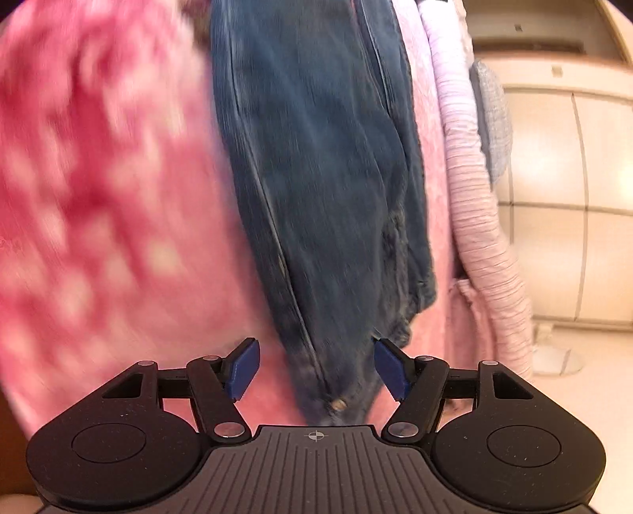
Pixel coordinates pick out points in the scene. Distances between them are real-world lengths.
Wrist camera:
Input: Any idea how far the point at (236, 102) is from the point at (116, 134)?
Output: 5.8 centimetres
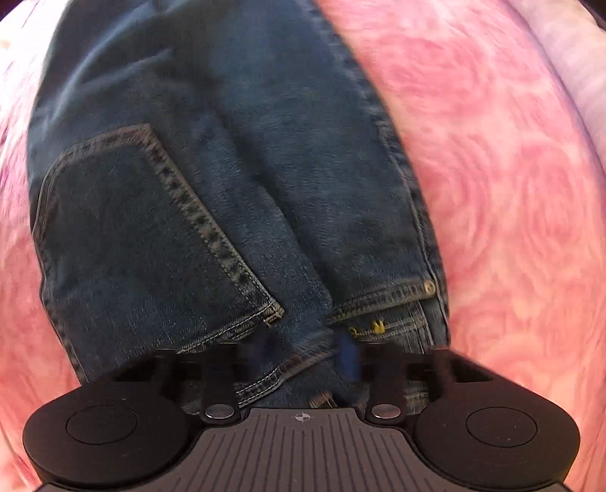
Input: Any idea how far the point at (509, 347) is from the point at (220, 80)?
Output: 33.3 centimetres
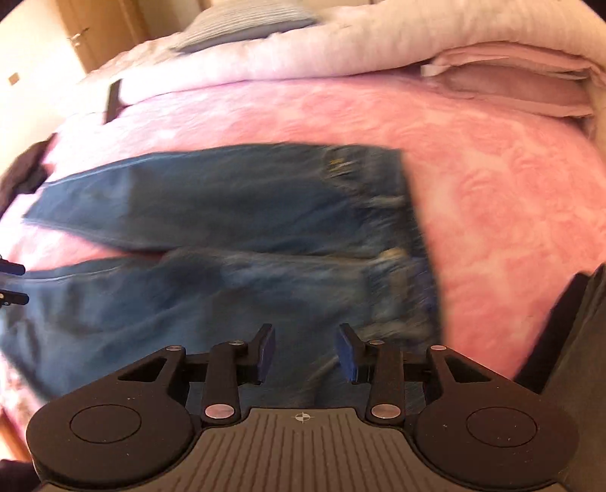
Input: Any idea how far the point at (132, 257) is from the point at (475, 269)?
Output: 41.0 centimetres
